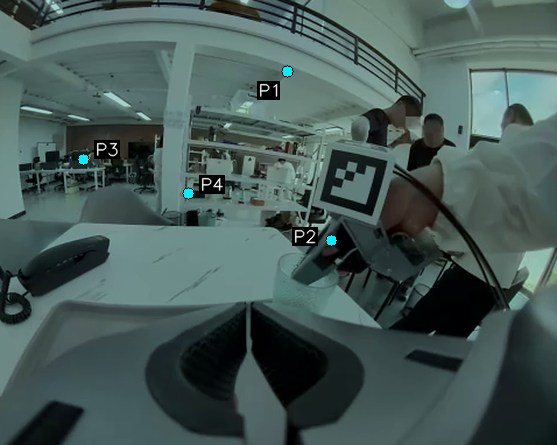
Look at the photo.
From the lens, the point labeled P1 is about 2.00 metres away.
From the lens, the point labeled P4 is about 2.48 metres away.
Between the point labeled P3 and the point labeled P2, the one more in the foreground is the point labeled P2.
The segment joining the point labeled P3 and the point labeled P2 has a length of 6.57 metres.
